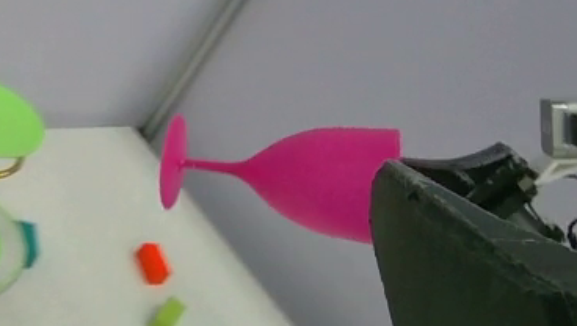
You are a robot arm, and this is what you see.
Prompt: From where this photo was taken, how far away is point (207, 243)?
A) 23 cm B) 103 cm C) 48 cm D) 11 cm
Response: B

Prompt: From where this photo was taken, how far away is point (304, 185)?
A) 27 cm B) 49 cm C) 15 cm
Response: B

Prompt: From where this photo was taken, how far away is point (350, 264)?
A) 181 cm B) 103 cm C) 58 cm
Response: B

